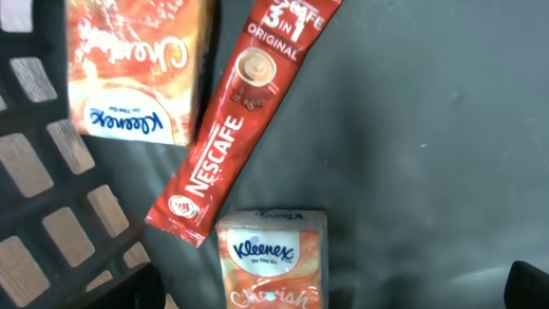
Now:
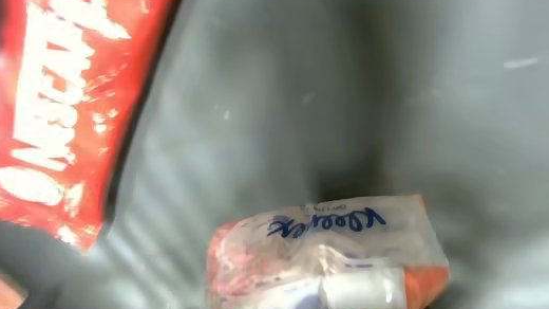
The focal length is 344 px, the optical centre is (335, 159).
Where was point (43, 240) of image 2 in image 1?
[171, 244]
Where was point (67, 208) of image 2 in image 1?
[196, 220]
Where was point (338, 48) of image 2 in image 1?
[342, 138]
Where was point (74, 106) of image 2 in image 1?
[219, 164]
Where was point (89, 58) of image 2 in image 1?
[232, 143]
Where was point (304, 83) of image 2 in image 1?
[326, 154]
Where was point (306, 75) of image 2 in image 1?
[327, 151]
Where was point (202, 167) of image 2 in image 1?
[269, 199]
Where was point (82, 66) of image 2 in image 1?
[229, 146]
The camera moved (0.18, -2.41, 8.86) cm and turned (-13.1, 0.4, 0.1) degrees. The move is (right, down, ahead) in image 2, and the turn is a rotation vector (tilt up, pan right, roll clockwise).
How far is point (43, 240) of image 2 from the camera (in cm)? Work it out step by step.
In image 1: (171, 244)
Lens distortion: small
Without the rotation = (171, 244) rotated by (13.1, -0.4, -0.1) degrees = (173, 164)
Shift in x = 173 - 43 = 130 px
Pixels from centre = 173 - 335 = -162 px
Depth = (focal length * move right - pixels from centre * move ahead) / shift = (344 * 0.18 - (-162) * 8.86) / 130 = (61.92 - (-1435.32)) / 130 = 1497.24 / 130 = 11.5 cm
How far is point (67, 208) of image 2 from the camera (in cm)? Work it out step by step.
In image 1: (196, 220)
Lens distortion: small
Without the rotation = (196, 220) rotated by (13.1, -0.4, -0.1) degrees = (195, 141)
Shift in x = 195 - 67 = 128 px
Pixels from centre = 195 - 335 = -140 px
Depth = (focal length * move right - pixels from centre * move ahead) / shift = (344 * 0.18 - (-140) * 8.86) / 128 = (61.92 - (-1240.4)) / 128 = 1302.32 / 128 = 10.2 cm
